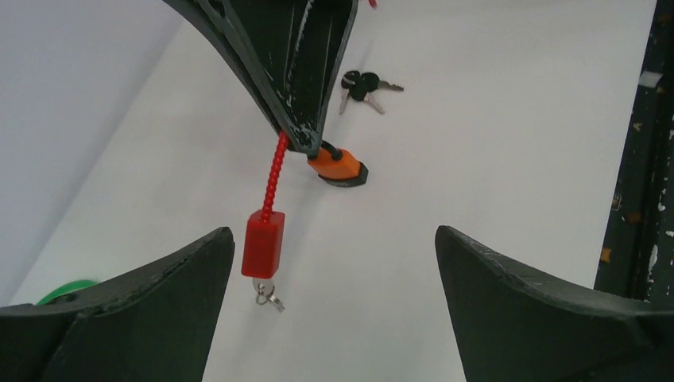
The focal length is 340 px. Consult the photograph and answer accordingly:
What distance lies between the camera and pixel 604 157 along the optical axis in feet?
0.794

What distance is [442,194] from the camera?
0.938 ft

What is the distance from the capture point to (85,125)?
1.862ft

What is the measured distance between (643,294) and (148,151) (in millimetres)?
587

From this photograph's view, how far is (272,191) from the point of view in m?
0.182

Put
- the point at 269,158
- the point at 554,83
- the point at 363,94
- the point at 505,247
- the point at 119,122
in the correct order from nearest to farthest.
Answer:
the point at 505,247
the point at 554,83
the point at 363,94
the point at 269,158
the point at 119,122

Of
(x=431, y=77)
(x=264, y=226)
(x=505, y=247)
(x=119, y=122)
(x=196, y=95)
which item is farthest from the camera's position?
(x=119, y=122)

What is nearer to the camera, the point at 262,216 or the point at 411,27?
the point at 262,216

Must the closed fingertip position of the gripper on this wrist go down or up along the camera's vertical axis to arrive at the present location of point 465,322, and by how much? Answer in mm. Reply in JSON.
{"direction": "down", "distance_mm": 27}

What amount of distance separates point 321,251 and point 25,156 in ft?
1.678

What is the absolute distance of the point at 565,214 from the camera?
9.43 inches

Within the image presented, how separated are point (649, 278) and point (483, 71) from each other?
0.673 feet

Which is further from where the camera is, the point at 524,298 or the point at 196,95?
the point at 196,95

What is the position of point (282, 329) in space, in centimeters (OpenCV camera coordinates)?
(-5.1, 12.3, 30.3)

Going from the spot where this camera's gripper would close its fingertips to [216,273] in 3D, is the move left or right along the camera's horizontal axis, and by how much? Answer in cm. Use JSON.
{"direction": "left", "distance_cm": 4.4}

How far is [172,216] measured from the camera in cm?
43.4

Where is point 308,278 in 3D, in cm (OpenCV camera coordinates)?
(-2.8, 7.9, 31.2)

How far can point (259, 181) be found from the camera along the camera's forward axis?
1.277 ft

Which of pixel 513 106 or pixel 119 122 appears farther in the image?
pixel 119 122

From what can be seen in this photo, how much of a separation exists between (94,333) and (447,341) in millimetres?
230

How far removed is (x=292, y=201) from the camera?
1.166 feet

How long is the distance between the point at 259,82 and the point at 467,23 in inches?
10.92

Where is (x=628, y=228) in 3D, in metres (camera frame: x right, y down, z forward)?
(0.190, 0.024, 0.222)

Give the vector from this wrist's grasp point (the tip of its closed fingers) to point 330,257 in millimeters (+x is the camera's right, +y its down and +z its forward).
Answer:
(-6, 42, 161)

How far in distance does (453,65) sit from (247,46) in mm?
245

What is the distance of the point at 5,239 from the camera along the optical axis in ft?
1.680

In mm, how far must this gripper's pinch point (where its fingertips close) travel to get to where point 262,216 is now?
49
